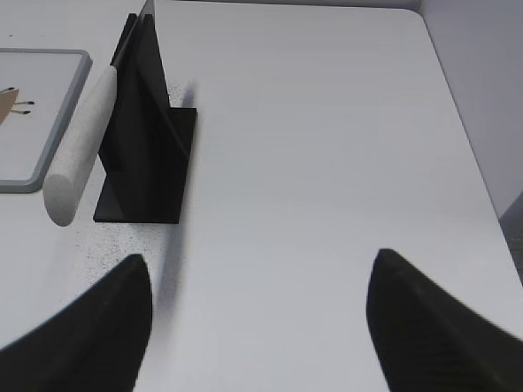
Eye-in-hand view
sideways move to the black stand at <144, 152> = Left by 10.0 centimetres
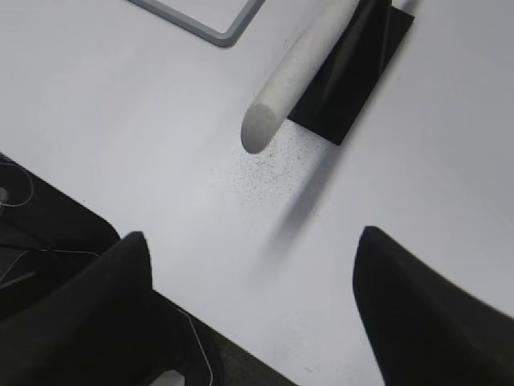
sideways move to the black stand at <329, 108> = Right by 7.2 centimetres
